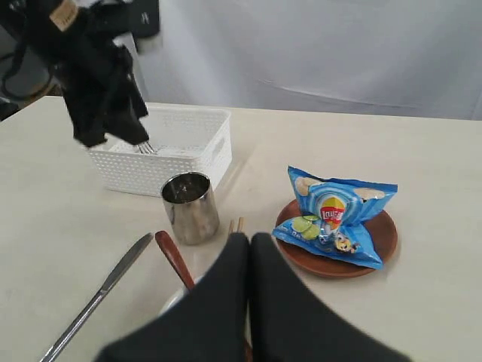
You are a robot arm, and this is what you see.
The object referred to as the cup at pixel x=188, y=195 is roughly 9.8 cm long.
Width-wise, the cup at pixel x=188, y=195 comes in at 6.0 cm.
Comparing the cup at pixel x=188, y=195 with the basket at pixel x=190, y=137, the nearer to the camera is the cup.
